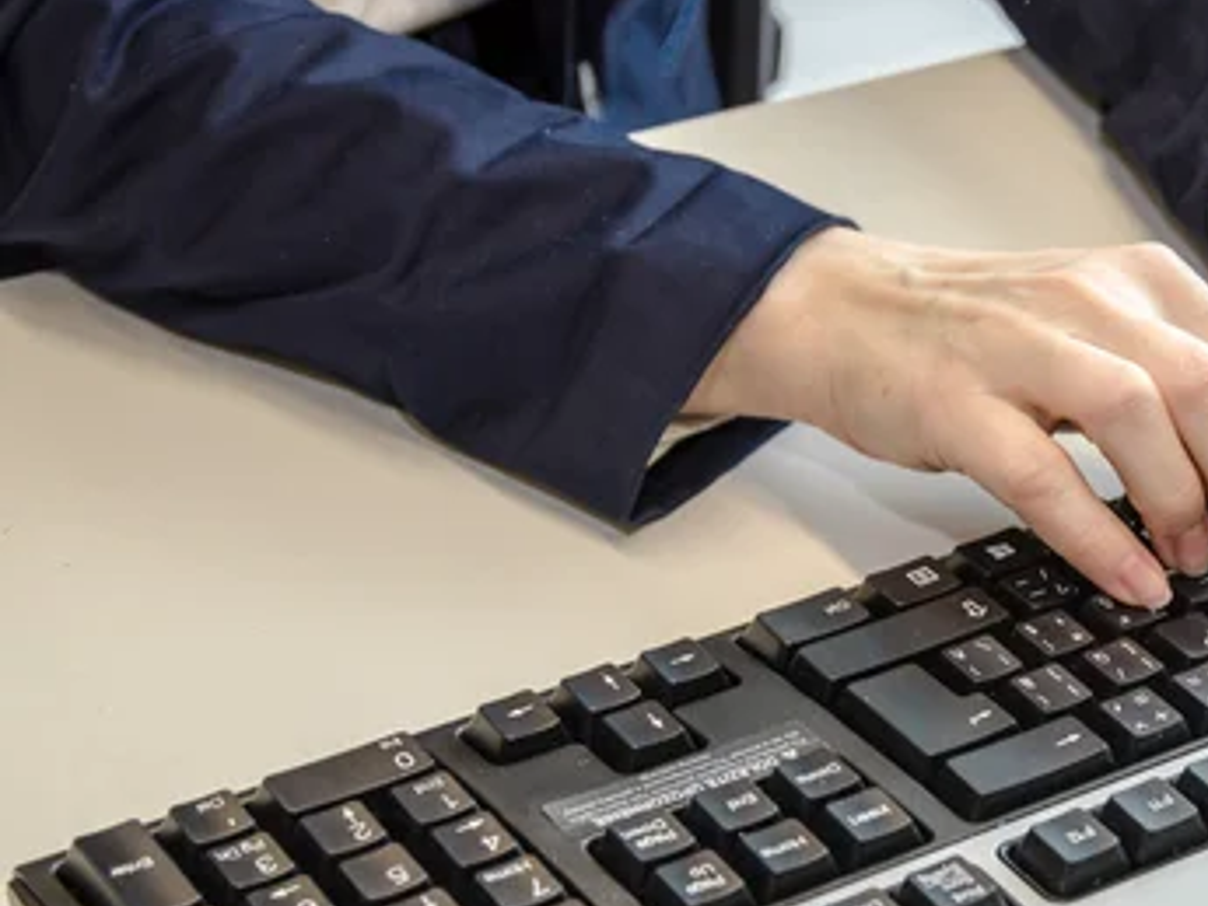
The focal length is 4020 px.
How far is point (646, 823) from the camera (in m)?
0.81
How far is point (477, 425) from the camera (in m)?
0.98
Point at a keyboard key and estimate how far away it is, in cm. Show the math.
Position in the image: (894, 641)
Endpoints: (796, 676), (999, 606)
Size in pixels = √((999 - 796)² + (676 - 606)²) = 215 px
Physical size ≈ 4.7 cm
Depth = focal length · physical size / size in pixels = 4020 · 4.7 / 215 = 87.9 cm
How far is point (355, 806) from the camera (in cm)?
80.5
